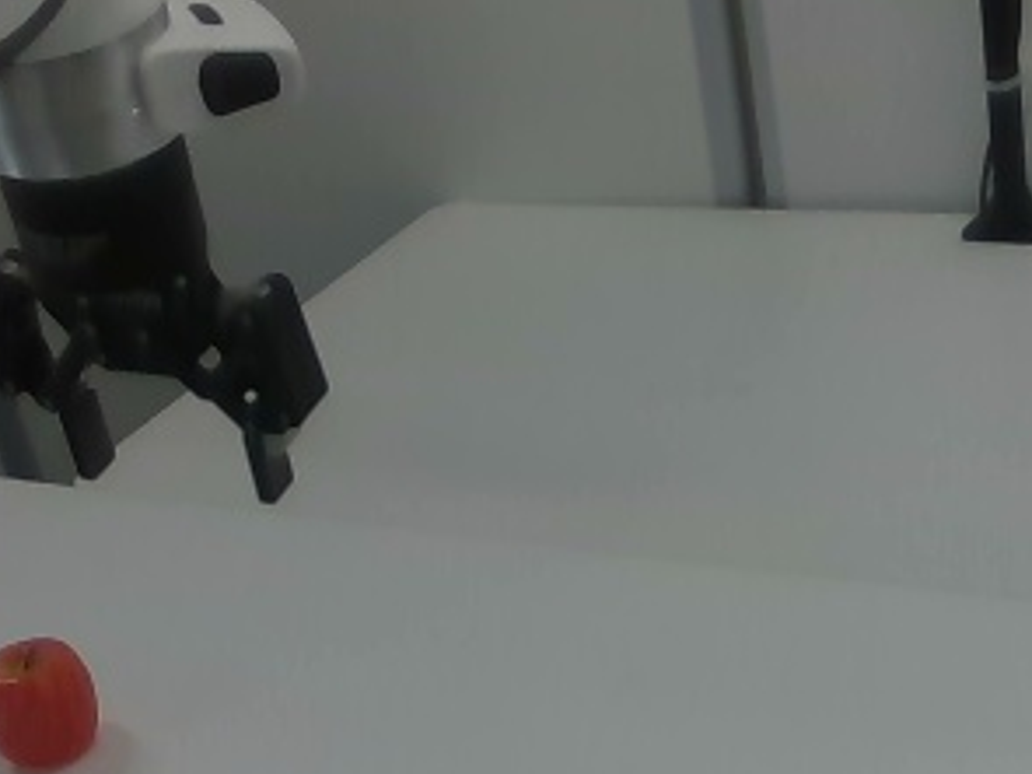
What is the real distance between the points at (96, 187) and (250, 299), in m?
0.074
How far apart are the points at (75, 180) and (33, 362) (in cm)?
13.6
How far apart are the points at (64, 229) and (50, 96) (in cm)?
6.0
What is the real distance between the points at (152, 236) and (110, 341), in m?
0.071
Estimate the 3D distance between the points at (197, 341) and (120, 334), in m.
0.036
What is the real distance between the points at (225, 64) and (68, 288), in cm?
11.0
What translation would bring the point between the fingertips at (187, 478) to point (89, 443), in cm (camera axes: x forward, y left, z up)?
0.2, 4.4, 1.6
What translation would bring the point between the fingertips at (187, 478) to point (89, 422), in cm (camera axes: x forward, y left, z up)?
0.0, 4.4, 2.5
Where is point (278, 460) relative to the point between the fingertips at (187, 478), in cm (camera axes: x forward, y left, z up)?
-3.7, -4.6, 0.4
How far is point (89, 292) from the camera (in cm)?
85.1
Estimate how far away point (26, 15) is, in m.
0.727
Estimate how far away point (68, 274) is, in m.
0.847
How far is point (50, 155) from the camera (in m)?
0.805
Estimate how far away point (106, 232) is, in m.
0.834
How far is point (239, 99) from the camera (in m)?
0.832
